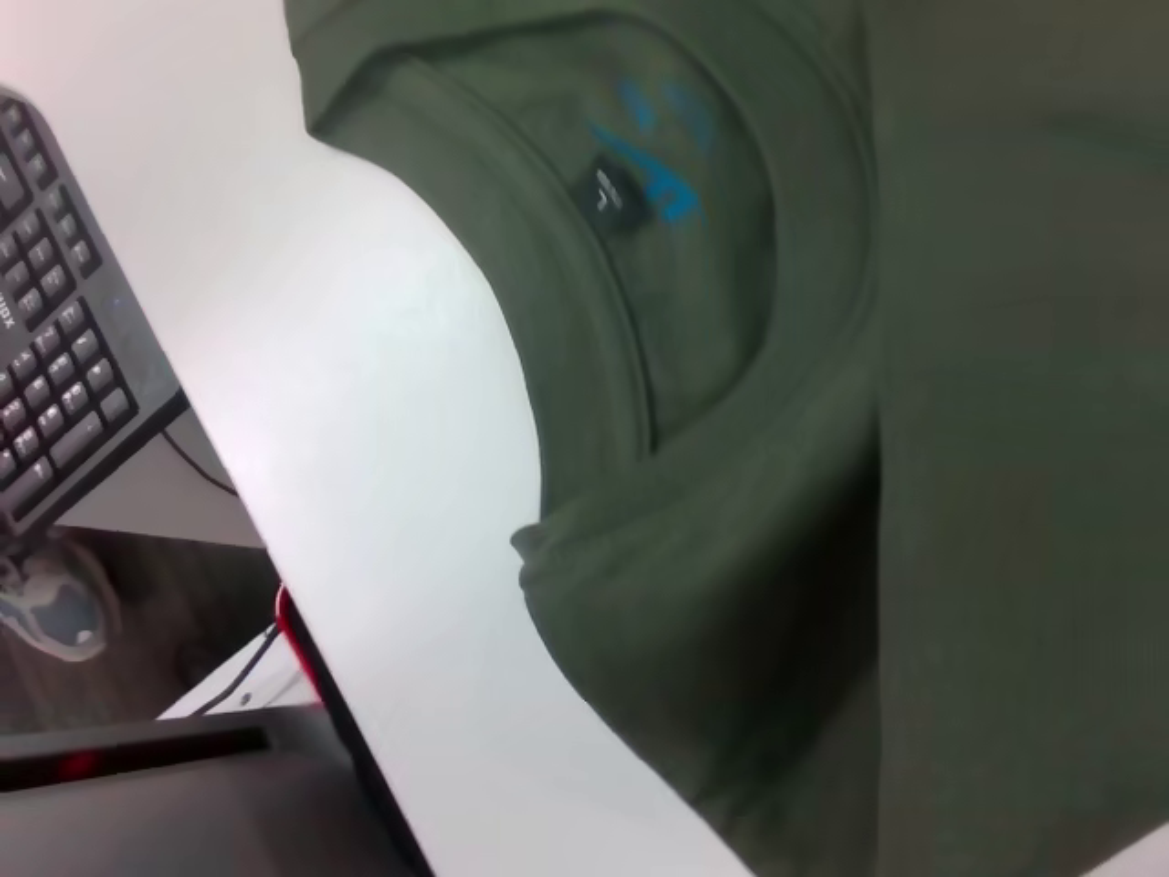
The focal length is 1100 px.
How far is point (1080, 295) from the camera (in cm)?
21.5
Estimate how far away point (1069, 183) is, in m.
0.223
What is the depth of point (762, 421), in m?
0.234
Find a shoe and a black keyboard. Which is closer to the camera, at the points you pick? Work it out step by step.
Shoe: pixel (59, 602), depth ≈ 106.9 cm
Black keyboard: pixel (92, 391), depth ≈ 53.9 cm
Depths: 53.9 < 106.9
Answer: black keyboard
